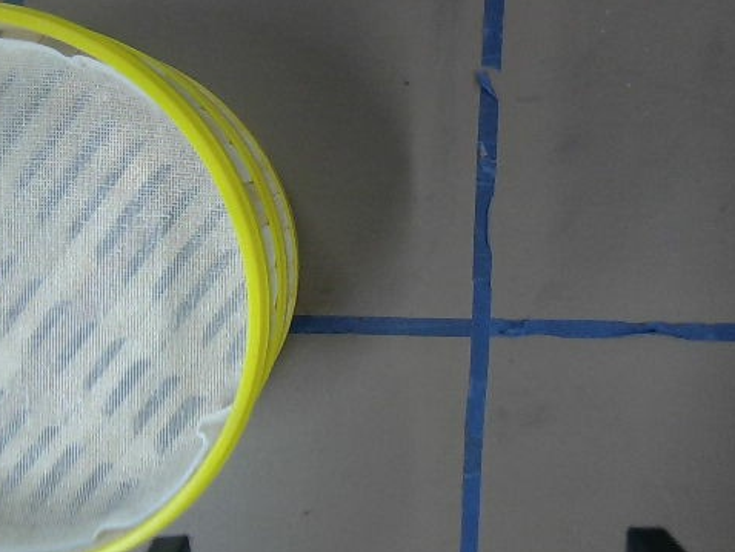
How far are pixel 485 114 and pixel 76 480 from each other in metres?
0.261

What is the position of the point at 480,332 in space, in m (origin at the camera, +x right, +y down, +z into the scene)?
(0.061, 0.031, 0.387)

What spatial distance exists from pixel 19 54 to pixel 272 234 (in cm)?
11.7

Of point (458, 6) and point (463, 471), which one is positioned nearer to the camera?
point (458, 6)

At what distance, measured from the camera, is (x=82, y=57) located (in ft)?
0.866

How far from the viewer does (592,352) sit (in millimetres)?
389

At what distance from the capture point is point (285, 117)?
36.8 cm

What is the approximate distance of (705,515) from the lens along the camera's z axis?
0.404 m

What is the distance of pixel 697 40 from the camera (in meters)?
0.364

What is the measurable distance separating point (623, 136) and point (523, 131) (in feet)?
0.168

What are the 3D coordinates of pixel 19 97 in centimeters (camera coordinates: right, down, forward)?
(-13.5, -6.9, 27.5)

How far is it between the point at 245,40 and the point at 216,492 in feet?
0.807

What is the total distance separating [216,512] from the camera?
0.403m

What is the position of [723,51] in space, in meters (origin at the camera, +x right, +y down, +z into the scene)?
(0.179, -0.113, 0.365)

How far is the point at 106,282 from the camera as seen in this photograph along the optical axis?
0.963 feet

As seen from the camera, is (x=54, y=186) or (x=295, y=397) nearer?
(x=54, y=186)

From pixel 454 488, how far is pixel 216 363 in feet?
0.570

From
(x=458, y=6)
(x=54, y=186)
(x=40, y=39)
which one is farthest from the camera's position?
(x=458, y=6)

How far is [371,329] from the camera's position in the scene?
1.268 ft

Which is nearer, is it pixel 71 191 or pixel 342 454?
pixel 71 191

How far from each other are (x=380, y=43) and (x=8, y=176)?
0.187m

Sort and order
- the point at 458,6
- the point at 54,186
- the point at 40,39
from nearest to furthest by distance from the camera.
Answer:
1. the point at 40,39
2. the point at 54,186
3. the point at 458,6

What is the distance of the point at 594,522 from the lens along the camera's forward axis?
1.327 ft
